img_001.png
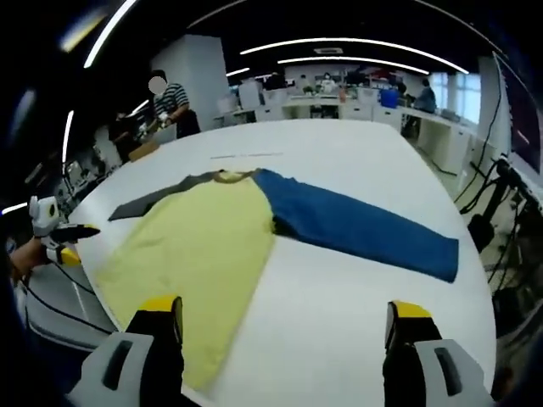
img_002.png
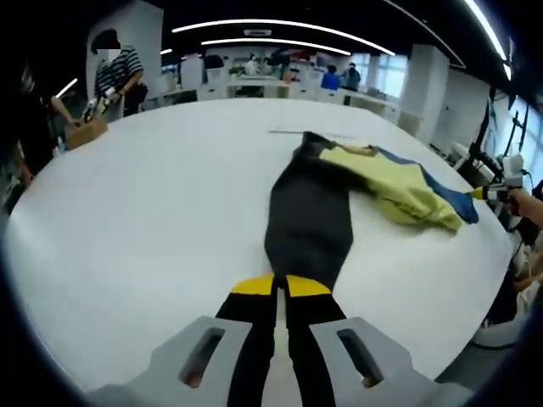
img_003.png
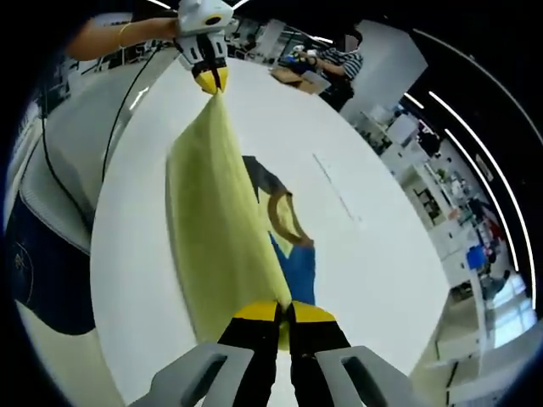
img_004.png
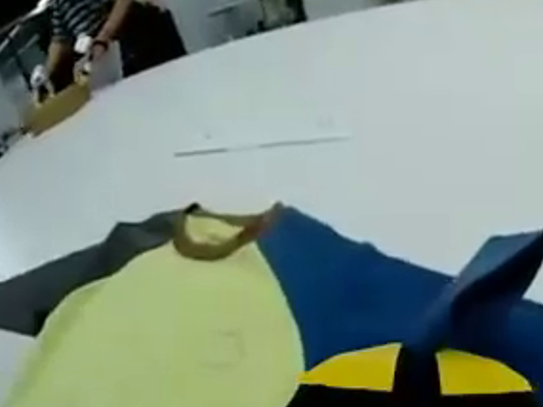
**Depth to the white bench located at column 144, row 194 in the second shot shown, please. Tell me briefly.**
It's 0.246 m away.

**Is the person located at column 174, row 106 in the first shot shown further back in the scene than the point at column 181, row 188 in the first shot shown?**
yes

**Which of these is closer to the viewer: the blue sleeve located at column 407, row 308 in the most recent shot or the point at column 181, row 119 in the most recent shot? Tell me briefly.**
Should be the blue sleeve located at column 407, row 308 in the most recent shot.

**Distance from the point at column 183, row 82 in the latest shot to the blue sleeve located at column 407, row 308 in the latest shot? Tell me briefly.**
Roughly 0.868 m.

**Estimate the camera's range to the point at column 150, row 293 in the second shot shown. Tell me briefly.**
That's 0.130 m.

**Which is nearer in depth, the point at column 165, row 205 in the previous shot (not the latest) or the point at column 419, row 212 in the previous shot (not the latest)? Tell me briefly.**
It's the point at column 165, row 205 in the previous shot (not the latest).

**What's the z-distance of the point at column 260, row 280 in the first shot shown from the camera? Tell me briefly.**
Approximately 0.211 m.

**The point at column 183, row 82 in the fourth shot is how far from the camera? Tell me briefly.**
Around 0.963 m.

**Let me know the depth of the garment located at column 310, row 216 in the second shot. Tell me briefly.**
That's 0.208 m.

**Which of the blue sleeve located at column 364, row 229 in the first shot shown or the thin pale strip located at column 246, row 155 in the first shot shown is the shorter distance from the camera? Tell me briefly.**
It looks like the blue sleeve is nearer.

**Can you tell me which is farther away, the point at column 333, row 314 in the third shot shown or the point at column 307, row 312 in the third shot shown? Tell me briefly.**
The point at column 333, row 314 in the third shot shown lies farther out.

